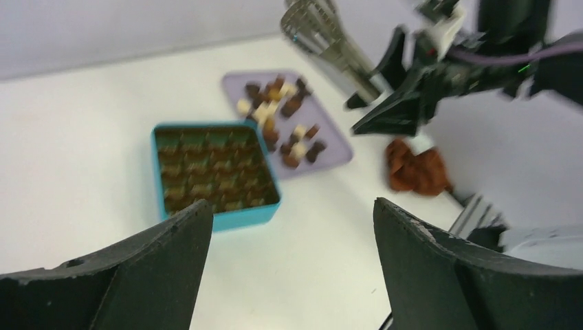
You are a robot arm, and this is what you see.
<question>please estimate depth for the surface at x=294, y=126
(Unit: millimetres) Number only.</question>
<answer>672</answer>
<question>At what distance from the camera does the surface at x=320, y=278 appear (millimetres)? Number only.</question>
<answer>487</answer>
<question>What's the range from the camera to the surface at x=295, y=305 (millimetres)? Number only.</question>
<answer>448</answer>
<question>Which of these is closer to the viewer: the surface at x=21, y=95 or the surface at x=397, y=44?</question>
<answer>surface at x=397, y=44</answer>
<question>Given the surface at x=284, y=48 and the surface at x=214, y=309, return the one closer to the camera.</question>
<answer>surface at x=214, y=309</answer>
